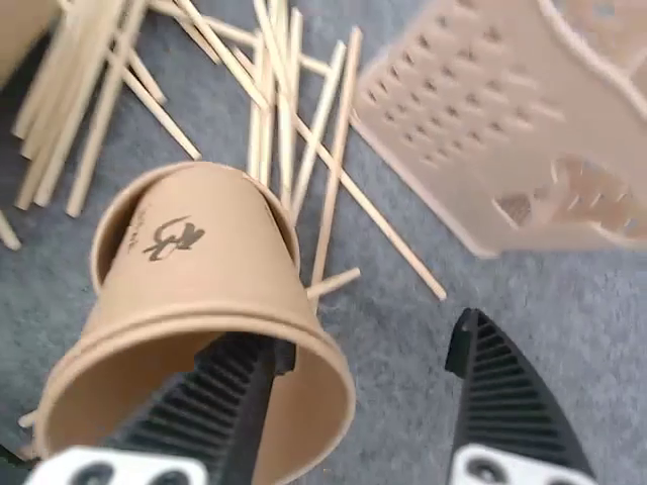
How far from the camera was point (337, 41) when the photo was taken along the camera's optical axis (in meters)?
0.282

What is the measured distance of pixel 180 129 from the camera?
0.834 feet

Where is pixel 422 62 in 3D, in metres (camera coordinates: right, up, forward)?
(0.039, 0.079, 0.200)

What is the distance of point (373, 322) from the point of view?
280 millimetres

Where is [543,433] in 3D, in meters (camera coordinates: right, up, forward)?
(0.038, -0.035, 0.084)

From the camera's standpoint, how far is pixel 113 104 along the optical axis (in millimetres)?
246

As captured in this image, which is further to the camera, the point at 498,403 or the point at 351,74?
the point at 351,74

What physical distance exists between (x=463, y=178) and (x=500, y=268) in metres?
0.090

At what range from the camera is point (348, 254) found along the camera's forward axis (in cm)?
27.8

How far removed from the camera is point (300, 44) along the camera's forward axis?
0.276 metres

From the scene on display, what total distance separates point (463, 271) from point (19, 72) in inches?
10.88

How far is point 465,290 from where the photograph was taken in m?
0.298

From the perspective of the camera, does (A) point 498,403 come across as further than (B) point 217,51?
No

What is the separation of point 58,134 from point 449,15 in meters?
0.197

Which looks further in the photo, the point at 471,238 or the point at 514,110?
the point at 471,238

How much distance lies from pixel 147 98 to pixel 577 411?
0.340 meters

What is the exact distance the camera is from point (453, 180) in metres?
0.254
